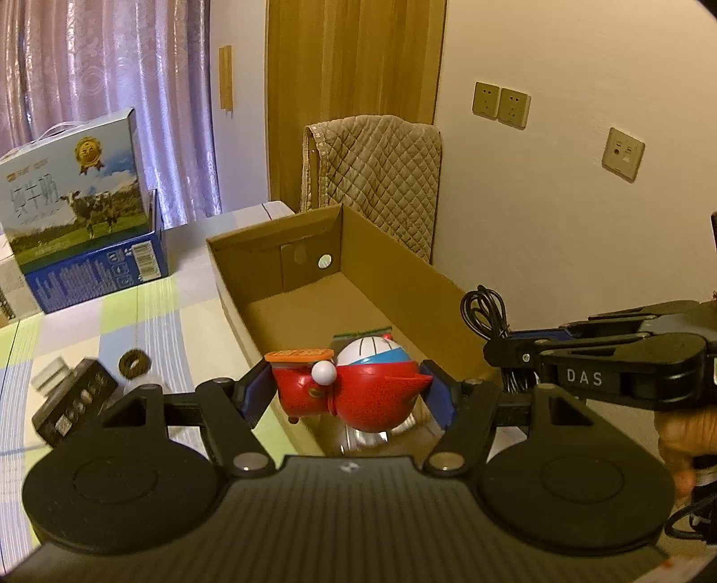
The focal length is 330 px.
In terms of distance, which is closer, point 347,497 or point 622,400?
point 347,497

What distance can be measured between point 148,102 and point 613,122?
1560mm

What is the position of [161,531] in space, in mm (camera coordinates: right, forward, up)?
(-31, 37, -40)

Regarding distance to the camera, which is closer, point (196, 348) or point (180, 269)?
point (196, 348)

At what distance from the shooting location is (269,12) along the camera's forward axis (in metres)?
0.509

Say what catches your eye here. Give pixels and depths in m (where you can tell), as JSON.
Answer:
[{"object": "box", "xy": [403, 265], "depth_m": 0.413}, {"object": "toy", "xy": [354, 381], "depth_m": 0.129}, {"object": "small black case", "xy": [72, 404]}, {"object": "ring", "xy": [133, 360]}, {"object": "table", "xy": [135, 314], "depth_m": 0.462}]

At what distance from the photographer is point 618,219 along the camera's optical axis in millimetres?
526

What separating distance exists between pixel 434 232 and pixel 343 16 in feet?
2.299

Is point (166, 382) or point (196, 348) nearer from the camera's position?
point (166, 382)

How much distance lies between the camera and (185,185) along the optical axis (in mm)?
1351

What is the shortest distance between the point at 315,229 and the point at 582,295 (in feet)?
2.078

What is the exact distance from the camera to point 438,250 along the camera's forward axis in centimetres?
105.7

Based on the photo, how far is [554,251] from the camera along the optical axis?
0.698 m

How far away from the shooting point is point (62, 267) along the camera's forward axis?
0.411m

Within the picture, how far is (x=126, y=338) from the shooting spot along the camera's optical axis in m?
0.422

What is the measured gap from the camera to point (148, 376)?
1.240 ft

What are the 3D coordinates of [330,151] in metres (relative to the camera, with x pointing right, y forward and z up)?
(-0.043, 0.717, 0.300)

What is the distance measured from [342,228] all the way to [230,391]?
1.420 feet
